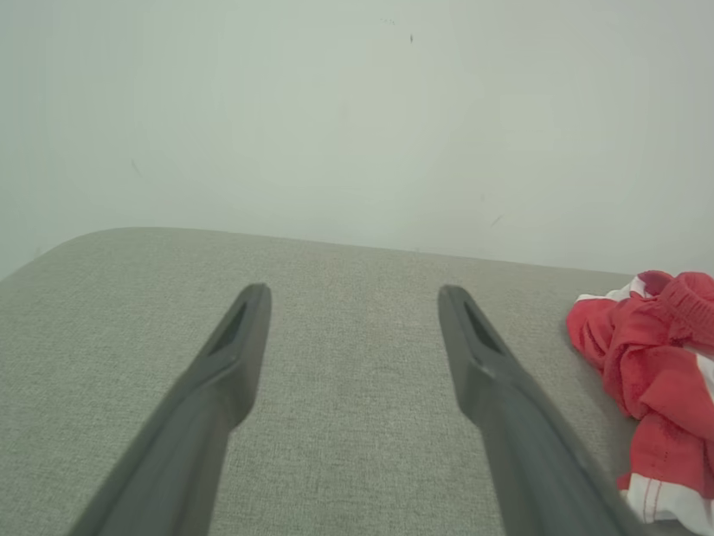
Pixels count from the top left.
The direct distance between the surface at (x=626, y=215) and the surface at (x=639, y=132) works out to 13.1 cm.
By my estimate, the surface at (x=626, y=215) is 69.7 cm from the camera.
The range from the camera to the surface at (x=160, y=449) is 6.2 cm.
The distance from the camera to the surface at (x=363, y=196) is 67.6 cm.
The direct distance between the surface at (x=160, y=449) and the surface at (x=524, y=500) works out to 5.7 cm.
From the camera's viewpoint, the closer of the surface at (x=696, y=424) and the surface at (x=524, y=500) is the surface at (x=524, y=500).
